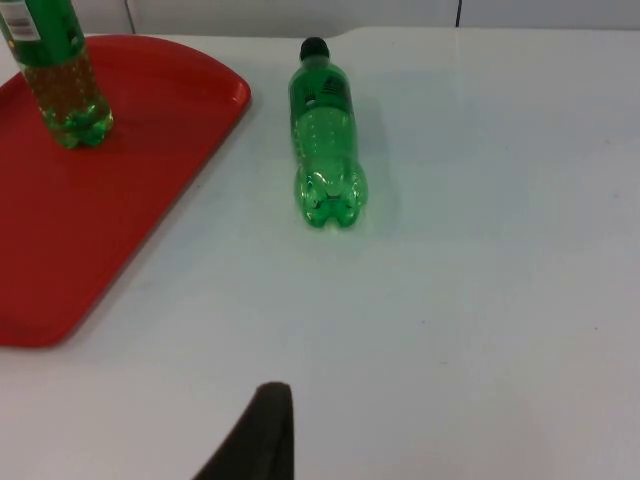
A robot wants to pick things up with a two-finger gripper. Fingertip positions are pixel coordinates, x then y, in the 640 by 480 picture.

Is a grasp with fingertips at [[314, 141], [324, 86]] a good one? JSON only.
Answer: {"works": false, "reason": "too_narrow"}

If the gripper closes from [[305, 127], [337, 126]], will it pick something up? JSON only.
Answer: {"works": false, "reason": "too_narrow"}

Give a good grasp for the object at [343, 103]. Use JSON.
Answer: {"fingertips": [[279, 121], [363, 114]]}

